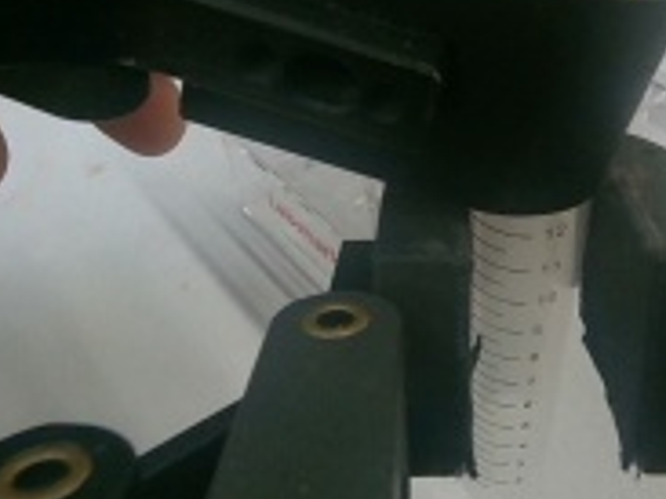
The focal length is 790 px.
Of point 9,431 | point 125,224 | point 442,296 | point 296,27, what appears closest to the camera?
point 296,27

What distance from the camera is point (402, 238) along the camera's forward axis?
0.285 ft

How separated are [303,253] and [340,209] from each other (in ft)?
0.142

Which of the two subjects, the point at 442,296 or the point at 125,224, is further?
the point at 125,224

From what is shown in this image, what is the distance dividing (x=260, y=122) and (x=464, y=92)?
17 mm

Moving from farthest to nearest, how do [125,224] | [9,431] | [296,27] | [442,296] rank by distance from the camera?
[125,224]
[9,431]
[442,296]
[296,27]

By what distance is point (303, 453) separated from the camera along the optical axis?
6.7cm

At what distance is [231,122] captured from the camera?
6.9cm

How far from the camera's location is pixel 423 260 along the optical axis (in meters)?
0.083

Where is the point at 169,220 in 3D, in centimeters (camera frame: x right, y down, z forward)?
(-5.2, -1.0, 27.1)

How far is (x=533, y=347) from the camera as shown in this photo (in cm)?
11.0

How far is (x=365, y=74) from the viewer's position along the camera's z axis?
61mm

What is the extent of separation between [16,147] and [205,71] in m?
0.267

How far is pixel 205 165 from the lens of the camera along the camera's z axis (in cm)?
28.8

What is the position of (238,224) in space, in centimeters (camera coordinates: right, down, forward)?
(-2.9, -0.8, 26.4)

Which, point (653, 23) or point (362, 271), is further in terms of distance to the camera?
point (362, 271)

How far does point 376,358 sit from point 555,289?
0.036m

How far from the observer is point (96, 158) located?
29.9 cm

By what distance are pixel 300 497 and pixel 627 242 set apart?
0.158 feet

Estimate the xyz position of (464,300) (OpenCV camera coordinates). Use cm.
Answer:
(1.4, 0.6, 8.5)

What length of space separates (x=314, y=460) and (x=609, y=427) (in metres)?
0.148

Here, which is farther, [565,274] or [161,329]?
[161,329]

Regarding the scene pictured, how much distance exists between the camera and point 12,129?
31.8 centimetres
